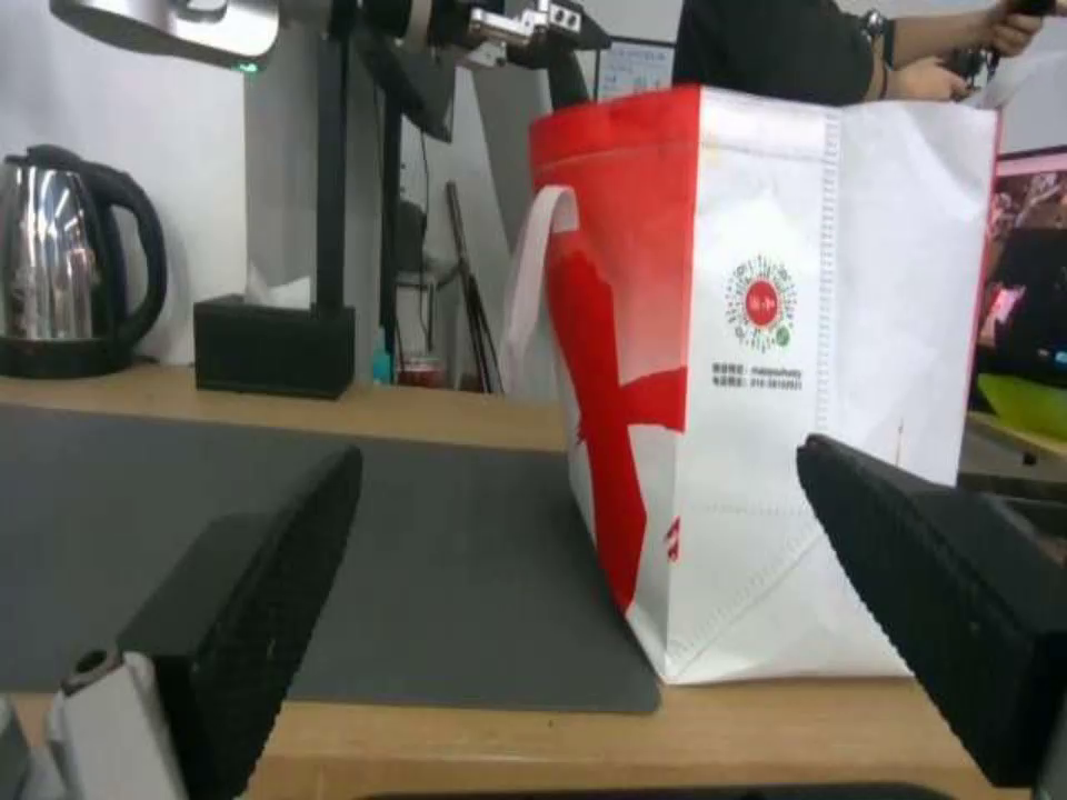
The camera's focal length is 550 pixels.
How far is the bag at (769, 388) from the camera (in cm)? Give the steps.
True size ≈ 29.9 cm
Edge pixels: (502, 358), (965, 411)
Apparent size = √((965 - 502)² + (411 - 358)²) = 466 px
Depth = focal length · true size / apparent size = 550 · 29.9 / 466 = 35.3 cm
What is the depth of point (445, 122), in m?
1.439
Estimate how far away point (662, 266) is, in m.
0.331
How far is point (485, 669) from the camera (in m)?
0.346
